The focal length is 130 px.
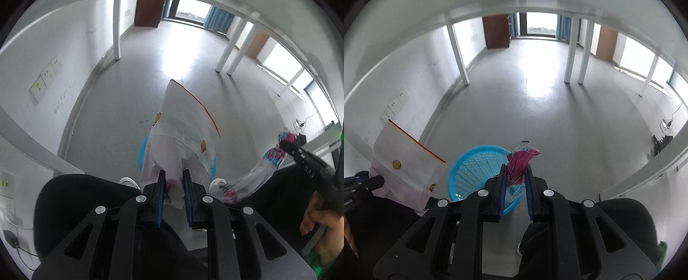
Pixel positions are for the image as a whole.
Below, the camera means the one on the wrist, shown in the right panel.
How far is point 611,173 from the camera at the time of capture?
0.601 m

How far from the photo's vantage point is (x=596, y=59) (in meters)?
1.698

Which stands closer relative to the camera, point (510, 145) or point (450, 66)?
point (510, 145)

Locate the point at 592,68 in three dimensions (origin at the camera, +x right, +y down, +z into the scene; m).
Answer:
(1.085, -0.946, 1.411)

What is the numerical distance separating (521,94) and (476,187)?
0.807m

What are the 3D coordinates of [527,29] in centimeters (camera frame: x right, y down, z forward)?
(32.1, -264.5, 244.9)

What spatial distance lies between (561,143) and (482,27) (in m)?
2.196

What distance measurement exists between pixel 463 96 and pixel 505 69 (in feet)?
2.010

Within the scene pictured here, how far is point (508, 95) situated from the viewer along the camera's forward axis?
106.8 centimetres

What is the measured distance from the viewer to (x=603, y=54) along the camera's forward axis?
1669 mm

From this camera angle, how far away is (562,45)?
2.151 m

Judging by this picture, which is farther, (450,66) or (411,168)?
(450,66)

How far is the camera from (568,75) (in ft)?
3.592

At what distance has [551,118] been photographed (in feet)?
2.872

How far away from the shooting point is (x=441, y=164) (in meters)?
0.195

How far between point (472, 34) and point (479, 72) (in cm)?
68.4

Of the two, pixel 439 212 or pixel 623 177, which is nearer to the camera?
pixel 439 212

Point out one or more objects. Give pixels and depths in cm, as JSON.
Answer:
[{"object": "blue perforated plastic basket", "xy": [475, 170], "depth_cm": 54.9}]
